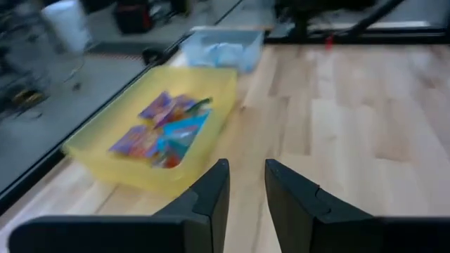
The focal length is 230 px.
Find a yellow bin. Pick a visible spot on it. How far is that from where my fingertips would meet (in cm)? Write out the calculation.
Where the fingertips would meet: pixel (248, 168), depth ~ 11.0 cm
Yellow bin: pixel (202, 83), depth ~ 47.2 cm
Ahead = object depth - fingertip depth = 47.2 - 11.0 = 36.2 cm
Right of the fingertips ~ -6.2 cm
Down from the fingertips ~ -11.3 cm
Total distance = sqrt(ahead**2 + right**2 + down**2) = sqrt(36.2**2 + (-6.2)**2 + (-11.3)**2) = 38.4 cm
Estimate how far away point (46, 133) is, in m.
1.931
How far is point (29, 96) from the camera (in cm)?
246.8
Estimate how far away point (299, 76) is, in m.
0.517
